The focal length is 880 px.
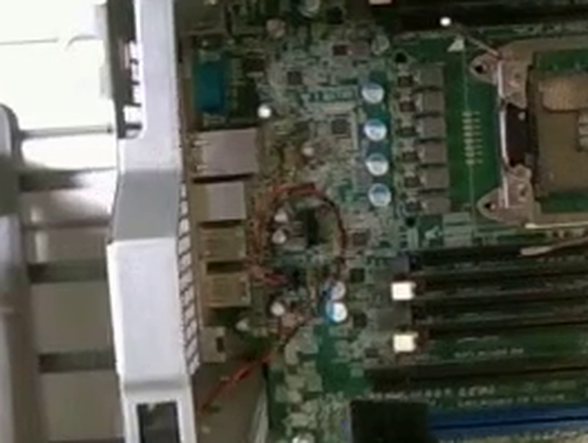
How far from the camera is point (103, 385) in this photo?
389 mm

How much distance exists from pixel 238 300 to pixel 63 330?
90 millimetres

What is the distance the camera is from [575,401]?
1.180 ft

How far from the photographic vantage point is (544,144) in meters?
0.350

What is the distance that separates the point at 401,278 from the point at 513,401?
7.1 cm

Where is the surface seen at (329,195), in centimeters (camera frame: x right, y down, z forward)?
(1.5, -1.1, 35.8)

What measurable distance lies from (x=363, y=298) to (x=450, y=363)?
44mm

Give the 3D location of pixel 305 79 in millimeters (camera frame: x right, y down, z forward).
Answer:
(5, -57, 354)

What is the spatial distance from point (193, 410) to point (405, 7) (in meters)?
0.198

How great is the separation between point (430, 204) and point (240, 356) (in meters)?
0.097

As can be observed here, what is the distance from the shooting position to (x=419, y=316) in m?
0.350

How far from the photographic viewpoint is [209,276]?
0.346 metres

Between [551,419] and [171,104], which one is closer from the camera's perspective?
[171,104]

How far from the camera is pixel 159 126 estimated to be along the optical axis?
22.3cm

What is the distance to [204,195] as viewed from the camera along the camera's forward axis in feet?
1.088

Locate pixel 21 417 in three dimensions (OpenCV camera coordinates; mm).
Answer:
(-118, 85, 386)

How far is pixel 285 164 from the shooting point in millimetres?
357

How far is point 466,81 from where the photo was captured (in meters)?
0.351

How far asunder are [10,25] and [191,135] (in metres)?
0.111
